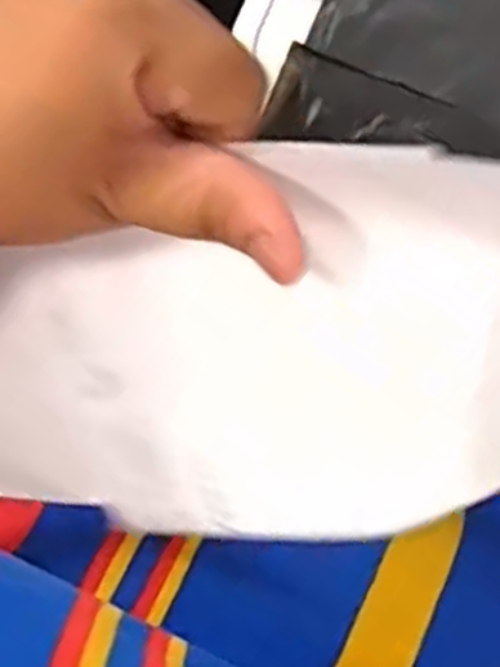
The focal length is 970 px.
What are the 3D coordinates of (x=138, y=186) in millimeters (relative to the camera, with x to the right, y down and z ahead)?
(-24, -32, 209)

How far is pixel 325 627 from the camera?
28.2cm

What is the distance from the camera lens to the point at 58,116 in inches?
7.74

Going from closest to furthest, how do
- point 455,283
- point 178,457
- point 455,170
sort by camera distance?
point 455,170 → point 455,283 → point 178,457

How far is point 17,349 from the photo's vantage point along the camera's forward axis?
26.8 cm

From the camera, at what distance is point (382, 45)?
1.075ft

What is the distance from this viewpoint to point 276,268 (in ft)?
0.681

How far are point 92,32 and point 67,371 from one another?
9.8 centimetres

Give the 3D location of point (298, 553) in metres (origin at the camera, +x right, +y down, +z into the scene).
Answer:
(0.015, 0.066, 0.298)

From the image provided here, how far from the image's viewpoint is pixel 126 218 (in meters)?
0.215

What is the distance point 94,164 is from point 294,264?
0.047m

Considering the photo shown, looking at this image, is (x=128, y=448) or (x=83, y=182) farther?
(x=128, y=448)

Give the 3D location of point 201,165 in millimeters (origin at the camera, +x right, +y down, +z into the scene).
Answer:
(-10, -36, 208)

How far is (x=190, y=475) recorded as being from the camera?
260mm

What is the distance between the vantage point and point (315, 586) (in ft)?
0.953

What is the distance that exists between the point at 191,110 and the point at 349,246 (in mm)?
47

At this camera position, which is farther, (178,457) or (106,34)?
(178,457)

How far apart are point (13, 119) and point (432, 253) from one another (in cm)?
9.4

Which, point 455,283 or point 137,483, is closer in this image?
point 455,283

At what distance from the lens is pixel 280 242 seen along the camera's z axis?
0.206 metres

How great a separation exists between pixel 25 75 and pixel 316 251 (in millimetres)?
74

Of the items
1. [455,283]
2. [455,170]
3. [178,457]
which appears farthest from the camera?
[178,457]

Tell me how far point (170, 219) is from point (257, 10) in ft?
0.539
